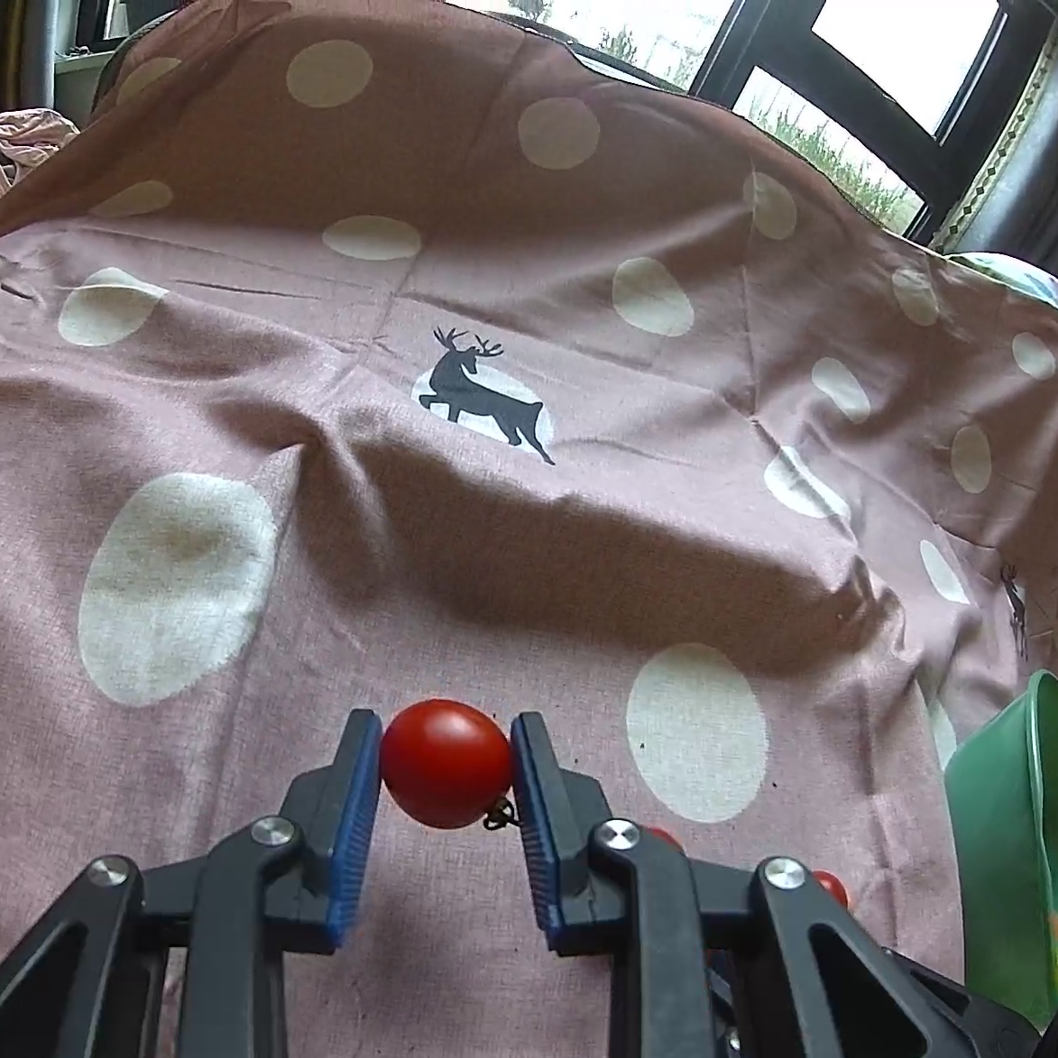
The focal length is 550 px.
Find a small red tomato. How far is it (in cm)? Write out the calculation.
Location: (443, 755)
Edge pixels: (397, 715), (490, 807)
Span in pixels = √((490 − 397)² + (807 − 715)²) = 131 px
Physical span ≈ 2.7 cm
Depth = focal length × physical span / span in pixels = 550 × 2.7 / 131 = 11.3 cm
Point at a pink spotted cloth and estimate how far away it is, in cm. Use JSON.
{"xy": [147, 498], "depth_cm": 14.3}
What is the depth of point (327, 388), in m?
0.178
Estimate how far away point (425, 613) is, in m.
0.174
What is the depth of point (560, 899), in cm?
6.9
